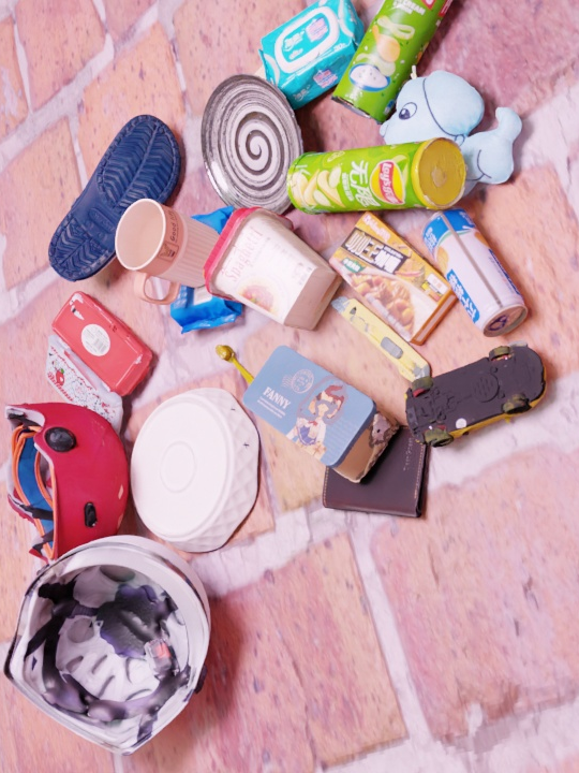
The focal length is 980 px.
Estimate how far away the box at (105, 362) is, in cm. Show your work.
Opposite edges: (53, 321), (144, 379)
Actual span across the view ≈ 15.1 cm
Apparent span = √((144 − 53)² + (379 − 321)²) = 108 px
Depth = focal length × actual span ÷ apparent span = 980 × 15.1 ÷ 108 = 137.0 cm
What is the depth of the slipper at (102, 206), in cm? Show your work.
Opposite edges: (168, 127), (66, 279)
Actual span across the view ≈ 25.4 cm
Apparent span = √((168 − 66)² + (279 − 127)²) = 183 px
Depth = focal length × actual span ÷ apparent span = 980 × 25.4 ÷ 183 = 136.0 cm
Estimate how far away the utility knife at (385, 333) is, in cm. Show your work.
Opposite edges: (339, 295), (424, 377)
Actual span across the view ≈ 13.0 cm
Apparent span = √((424 − 339)² + (377 − 295)²) = 118 px
Depth = focal length × actual span ÷ apparent span = 980 × 13.0 ÷ 118 = 108.0 cm
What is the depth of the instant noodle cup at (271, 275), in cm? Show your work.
Opposite edges: (216, 241), (333, 296)
Actual span across the view ≈ 14.9 cm
Apparent span = √((333 − 216)² + (296 − 241)²) = 129 px
Depth = focal length × actual span ÷ apparent span = 980 × 14.9 ÷ 129 = 113.2 cm
